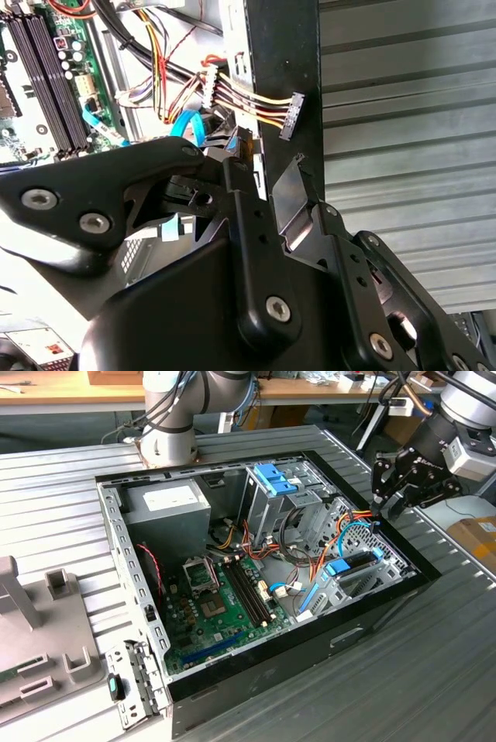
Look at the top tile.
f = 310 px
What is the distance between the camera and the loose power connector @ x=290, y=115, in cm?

16.0 centimetres

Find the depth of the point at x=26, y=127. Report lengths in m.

0.336 metres

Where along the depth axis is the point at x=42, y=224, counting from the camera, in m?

0.062 metres

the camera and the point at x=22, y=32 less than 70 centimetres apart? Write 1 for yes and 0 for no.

1

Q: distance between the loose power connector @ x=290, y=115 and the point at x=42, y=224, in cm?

12.5 centimetres

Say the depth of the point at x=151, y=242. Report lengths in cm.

31.9 centimetres

